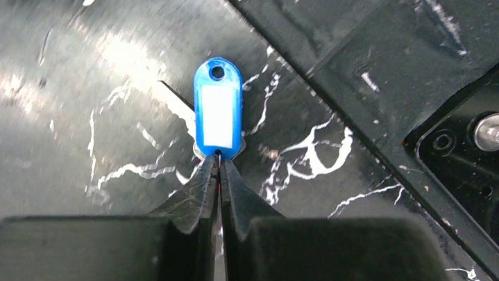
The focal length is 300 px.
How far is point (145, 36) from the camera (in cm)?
13.9
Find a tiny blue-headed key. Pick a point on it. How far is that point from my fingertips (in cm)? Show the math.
Where the fingertips would meet: pixel (218, 162), depth ≈ 14.9 cm
Tiny blue-headed key: pixel (217, 75), depth ≈ 13.9 cm
Forward = object depth − fingertip depth = 13.9 − 14.9 = -1.0 cm
Right of the fingertips ≈ 0.0 cm
Down from the fingertips ≈ -4.1 cm
Straight-line distance = √(forward² + right² + down²) = √((-1.0)² + 0.0² + (-4.1)²) = 4.2 cm
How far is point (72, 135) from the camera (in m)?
0.150
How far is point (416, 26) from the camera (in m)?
0.142
